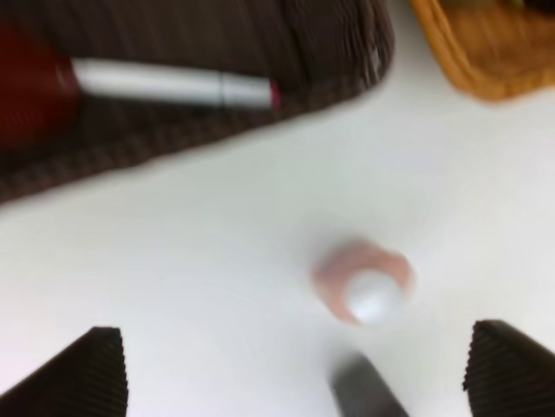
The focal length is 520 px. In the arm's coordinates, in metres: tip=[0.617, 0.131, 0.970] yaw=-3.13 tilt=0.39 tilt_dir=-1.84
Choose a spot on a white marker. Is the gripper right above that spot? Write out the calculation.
White marker: pixel (113, 78)
Where the gripper would land: (247, 248)
Gap right in the image: about -0.085 m
Gap up in the image: about 0.112 m
Image right, in the arm's axes = (cos(yaw), sin(yaw)) = (cos(-3.13), sin(-3.13)) = (-1.000, -0.012)
Image up, in the arm's axes = (-sin(yaw), cos(yaw)) = (0.012, -1.000)
Move = gap right * image right + gap up * image up = -0.085 * (-1.000, -0.012) + 0.112 * (0.012, -1.000) = (0.086, -0.111) m
Goal = tip + move = (0.617, 0.131) + (0.086, -0.111) = (0.703, 0.020) m
Length of the move = sqrt(0.086^2 + (-0.111)^2) = 0.140 m
Lined up (within 0.02 m)? 0.140 >= 0.02, so no
